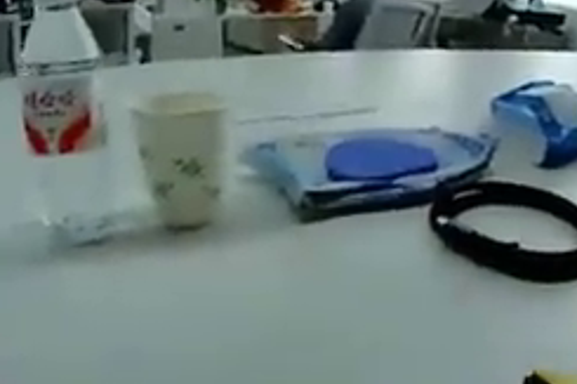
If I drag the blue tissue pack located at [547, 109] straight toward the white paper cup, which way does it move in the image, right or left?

Left

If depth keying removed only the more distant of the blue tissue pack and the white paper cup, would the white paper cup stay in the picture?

Yes

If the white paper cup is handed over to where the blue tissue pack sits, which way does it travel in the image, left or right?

Right

